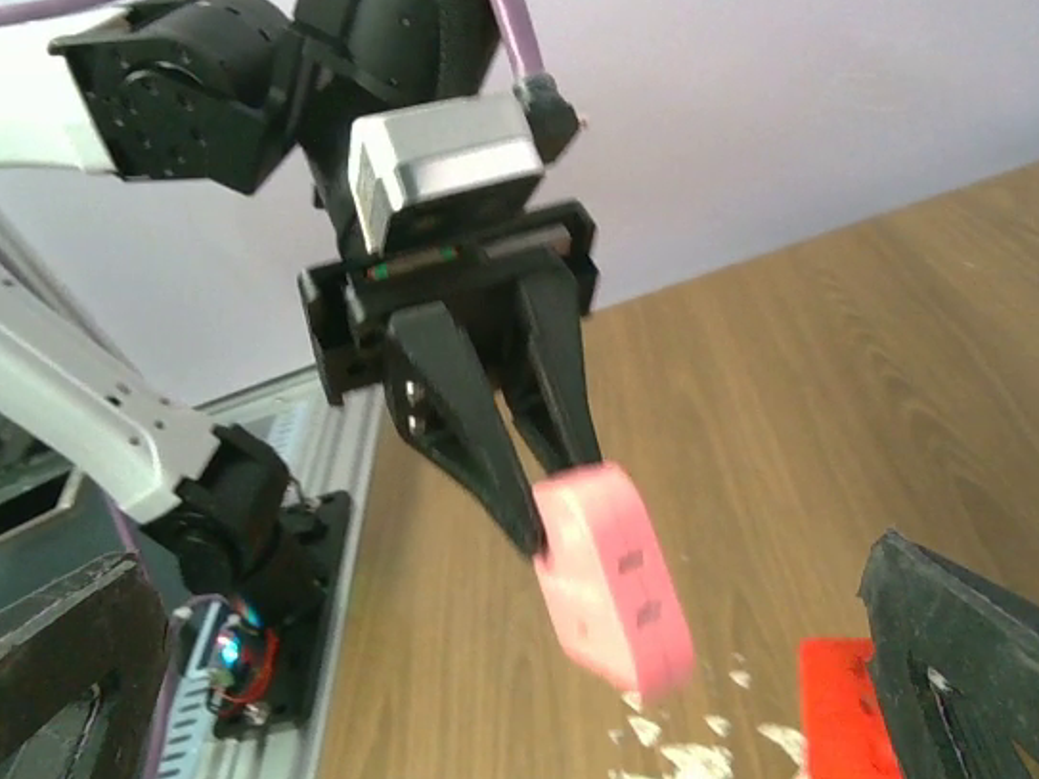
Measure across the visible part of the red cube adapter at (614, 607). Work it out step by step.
True size ≈ 5.6 cm
Opposite edges: (566, 473), (647, 699)
Size in the image = √((647 - 566)² + (699 - 473)²) = 240 px
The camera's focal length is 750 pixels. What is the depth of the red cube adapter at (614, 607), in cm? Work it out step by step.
Depth = focal length × true size / size in the image = 750 × 5.6 / 240 = 17.5 cm
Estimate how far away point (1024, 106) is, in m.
0.656
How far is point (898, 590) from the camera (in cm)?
8.7
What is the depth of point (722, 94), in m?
0.651
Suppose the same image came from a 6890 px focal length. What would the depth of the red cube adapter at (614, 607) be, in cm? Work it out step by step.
Depth = focal length × true size / size in the image = 6890 × 5.6 / 240 = 160.8 cm
